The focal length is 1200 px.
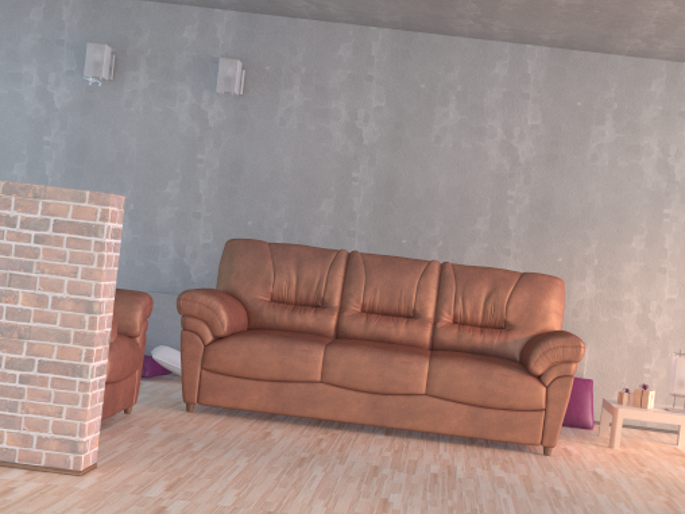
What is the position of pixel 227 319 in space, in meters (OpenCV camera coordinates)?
(-0.61, 0.33, 6.40)

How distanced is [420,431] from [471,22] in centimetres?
271

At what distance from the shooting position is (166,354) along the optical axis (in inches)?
301

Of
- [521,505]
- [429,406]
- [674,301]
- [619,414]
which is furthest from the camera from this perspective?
[674,301]

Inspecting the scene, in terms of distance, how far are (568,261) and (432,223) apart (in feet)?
3.12

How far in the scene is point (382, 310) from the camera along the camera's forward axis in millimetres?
7032

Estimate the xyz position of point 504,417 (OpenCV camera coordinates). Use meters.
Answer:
(0.86, 0.85, 6.26)

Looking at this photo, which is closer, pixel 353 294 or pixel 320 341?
pixel 320 341

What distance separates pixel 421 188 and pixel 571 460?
2.50 metres

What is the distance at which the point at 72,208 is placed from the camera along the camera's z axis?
4505mm

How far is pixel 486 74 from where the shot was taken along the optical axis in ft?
26.3

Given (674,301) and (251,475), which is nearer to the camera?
(251,475)

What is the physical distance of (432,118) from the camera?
8041 millimetres

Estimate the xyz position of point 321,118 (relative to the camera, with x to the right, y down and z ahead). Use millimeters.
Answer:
(-137, -931, 8102)

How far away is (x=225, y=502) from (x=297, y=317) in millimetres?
2692

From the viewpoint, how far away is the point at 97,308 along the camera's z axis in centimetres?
450

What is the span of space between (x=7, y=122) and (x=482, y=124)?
10.5 ft

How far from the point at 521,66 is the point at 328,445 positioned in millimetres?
3338

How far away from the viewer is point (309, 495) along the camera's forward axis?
458 cm

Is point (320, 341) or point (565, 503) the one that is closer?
point (565, 503)

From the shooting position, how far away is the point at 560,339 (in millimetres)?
6233

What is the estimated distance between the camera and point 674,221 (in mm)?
7900

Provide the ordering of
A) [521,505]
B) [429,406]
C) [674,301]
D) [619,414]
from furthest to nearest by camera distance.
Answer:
[674,301] → [619,414] → [429,406] → [521,505]
